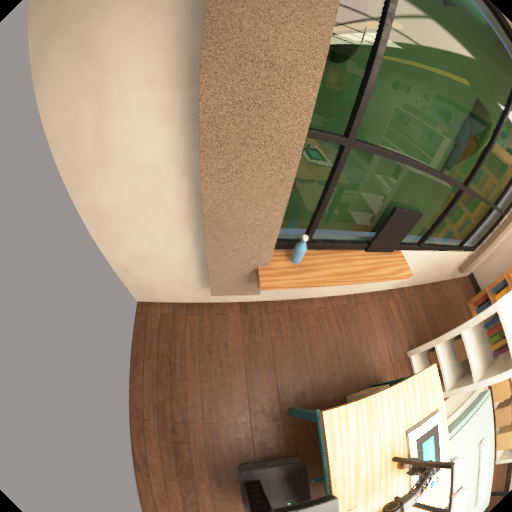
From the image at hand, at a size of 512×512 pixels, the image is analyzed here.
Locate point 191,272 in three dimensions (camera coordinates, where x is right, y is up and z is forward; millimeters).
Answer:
(-483, -124, 1512)

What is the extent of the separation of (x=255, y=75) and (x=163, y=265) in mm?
1307

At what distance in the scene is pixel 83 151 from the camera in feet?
2.105

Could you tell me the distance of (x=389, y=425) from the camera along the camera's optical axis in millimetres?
749

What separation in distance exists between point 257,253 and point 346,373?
1.513 m

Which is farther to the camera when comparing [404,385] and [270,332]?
[270,332]

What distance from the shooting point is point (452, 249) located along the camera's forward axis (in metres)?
1.675

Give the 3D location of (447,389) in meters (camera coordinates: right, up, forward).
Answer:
(1.869, -1.303, 1.111)

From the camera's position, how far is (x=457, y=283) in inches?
101.38

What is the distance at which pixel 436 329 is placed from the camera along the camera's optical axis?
199.6 cm

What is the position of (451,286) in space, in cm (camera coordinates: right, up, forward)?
(344.2, -53.7, 250.8)

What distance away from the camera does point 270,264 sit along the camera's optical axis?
4.183ft

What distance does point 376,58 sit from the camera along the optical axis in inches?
17.34

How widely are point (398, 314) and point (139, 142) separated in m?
2.919

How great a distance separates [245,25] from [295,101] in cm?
29.7

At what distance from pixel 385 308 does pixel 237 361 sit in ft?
5.959

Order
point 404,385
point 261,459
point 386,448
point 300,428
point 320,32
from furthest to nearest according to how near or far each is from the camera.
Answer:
point 300,428, point 261,459, point 404,385, point 386,448, point 320,32

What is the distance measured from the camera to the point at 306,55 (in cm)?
40.1

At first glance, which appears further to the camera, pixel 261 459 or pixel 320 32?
pixel 261 459

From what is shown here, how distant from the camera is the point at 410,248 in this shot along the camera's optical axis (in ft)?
5.018

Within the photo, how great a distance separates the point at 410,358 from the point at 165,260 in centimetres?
267.9

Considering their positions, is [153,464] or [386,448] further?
[153,464]

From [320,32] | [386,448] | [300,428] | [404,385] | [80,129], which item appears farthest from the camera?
[300,428]
